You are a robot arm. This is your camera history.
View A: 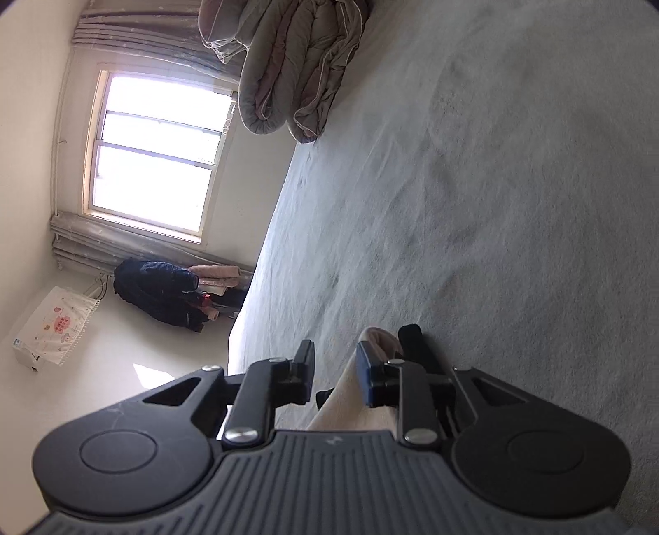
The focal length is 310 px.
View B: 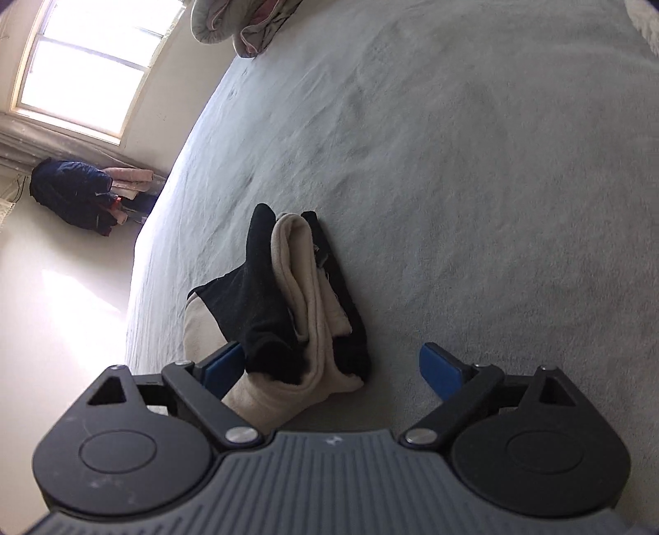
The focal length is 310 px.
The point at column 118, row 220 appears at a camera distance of two hundred eleven centimetres.
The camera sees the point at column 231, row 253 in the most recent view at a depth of thirty-eight centimetres.
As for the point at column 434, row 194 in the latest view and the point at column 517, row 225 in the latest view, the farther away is the point at column 434, row 194 in the latest view.
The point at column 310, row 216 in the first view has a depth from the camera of sixty-three centimetres.
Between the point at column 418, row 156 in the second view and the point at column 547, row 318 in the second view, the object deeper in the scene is the point at column 418, row 156 in the second view.
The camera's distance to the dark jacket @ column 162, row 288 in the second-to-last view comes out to two hundred twenty-eight centimetres.
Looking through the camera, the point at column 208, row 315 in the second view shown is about twenty-four centimetres away.
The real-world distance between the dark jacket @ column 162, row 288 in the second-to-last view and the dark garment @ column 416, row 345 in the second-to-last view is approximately two hundred fifty-seven centimetres.
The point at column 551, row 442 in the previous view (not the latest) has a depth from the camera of four centimetres.
